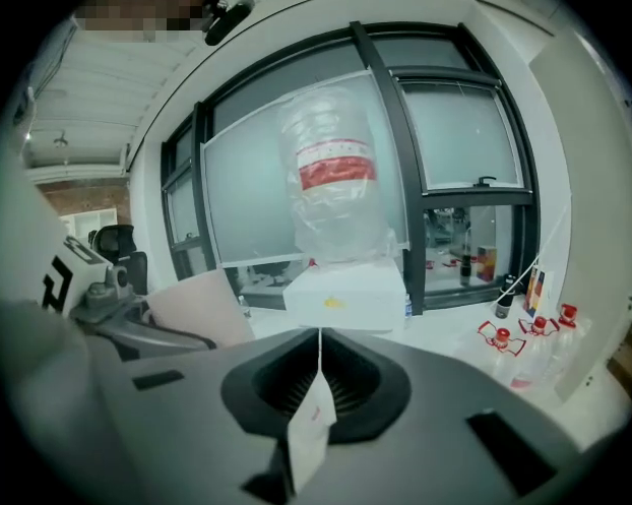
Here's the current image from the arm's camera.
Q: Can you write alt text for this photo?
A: A fisheye view of a large clear bottle with a red band on a white box in front of dark-framed windows.
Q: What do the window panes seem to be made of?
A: Glass
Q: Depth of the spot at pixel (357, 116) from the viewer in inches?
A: 11.4in.
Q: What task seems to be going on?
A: Unclear; no obvious task is underway
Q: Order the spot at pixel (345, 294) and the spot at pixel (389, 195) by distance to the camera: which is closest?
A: The spot at pixel (345, 294).
